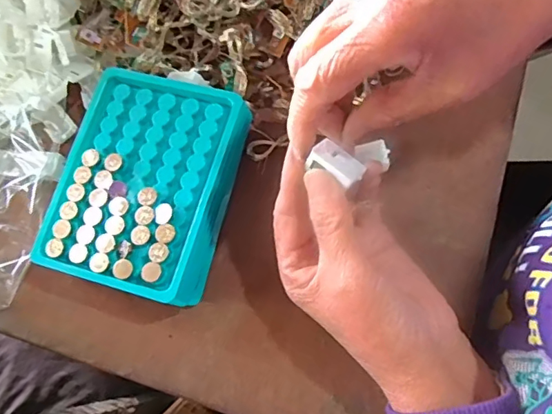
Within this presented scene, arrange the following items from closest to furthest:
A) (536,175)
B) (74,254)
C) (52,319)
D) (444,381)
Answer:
1. (444,381)
2. (74,254)
3. (52,319)
4. (536,175)

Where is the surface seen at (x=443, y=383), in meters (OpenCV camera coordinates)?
(0.081, 0.085, 0.243)

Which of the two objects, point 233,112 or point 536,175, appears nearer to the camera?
point 233,112

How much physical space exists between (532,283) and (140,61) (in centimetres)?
27.1

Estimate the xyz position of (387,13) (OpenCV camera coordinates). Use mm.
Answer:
(40, -70, 184)

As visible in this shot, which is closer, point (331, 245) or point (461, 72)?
point (461, 72)

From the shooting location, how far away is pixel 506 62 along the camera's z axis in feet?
0.669

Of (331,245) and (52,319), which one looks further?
(52,319)

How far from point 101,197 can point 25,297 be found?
95 mm

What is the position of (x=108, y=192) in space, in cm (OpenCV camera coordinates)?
(-10.0, -0.9, 29.6)

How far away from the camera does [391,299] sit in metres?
0.246

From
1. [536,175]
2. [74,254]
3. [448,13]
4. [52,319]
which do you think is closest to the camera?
[448,13]

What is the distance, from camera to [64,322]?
31.8 cm

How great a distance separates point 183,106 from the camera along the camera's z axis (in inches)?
12.29

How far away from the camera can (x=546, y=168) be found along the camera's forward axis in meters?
0.518

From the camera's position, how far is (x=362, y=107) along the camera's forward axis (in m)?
0.231

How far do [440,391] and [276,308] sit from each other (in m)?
0.104

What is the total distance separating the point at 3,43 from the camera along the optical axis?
33.3 cm

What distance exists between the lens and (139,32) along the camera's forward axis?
1.022ft

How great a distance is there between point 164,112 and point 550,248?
234 millimetres

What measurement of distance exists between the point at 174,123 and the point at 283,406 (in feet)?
0.595

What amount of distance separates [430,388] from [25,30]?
1.080 ft

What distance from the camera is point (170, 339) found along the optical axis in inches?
12.17
